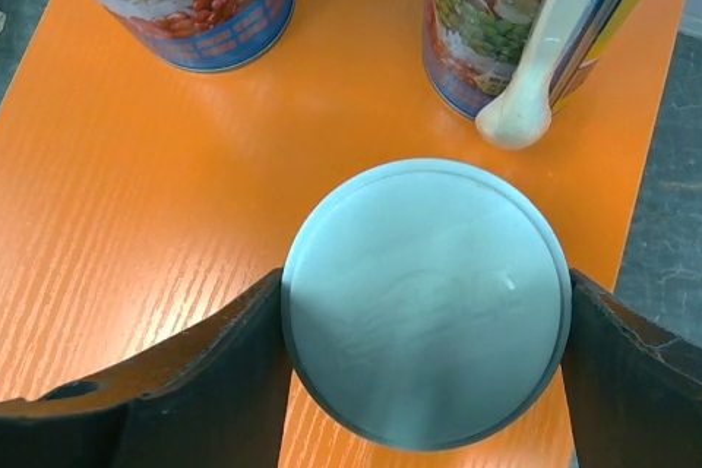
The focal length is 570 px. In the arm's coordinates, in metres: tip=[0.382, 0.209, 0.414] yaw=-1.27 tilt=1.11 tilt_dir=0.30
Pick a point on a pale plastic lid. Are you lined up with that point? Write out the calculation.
Pale plastic lid: pixel (427, 288)
Spot straight below the gripper: (428, 288)
Gap right in the image ≈ 0.000 m
Gap up in the image ≈ -0.003 m
Image right, in the arm's axes = (cos(yaw), sin(yaw)) = (cos(-1.27), sin(-1.27)) = (0.296, -0.955)
Image up, in the arm's axes = (-sin(yaw), cos(yaw)) = (0.955, 0.296)
Move = gap right · image right + gap up · image up = 0.000 · (0.296, -0.955) + (-0.003) · (0.955, 0.296) = (-0.003, -0.001) m
Goal = tip + move = (0.382, 0.209) + (-0.003, -0.001) = (0.379, 0.208) m
Length of the move = √((-0.003)² + (-0.001)²) = 0.003 m
Lined up (within 0.02 m)? 0.003 < 0.02, so yes
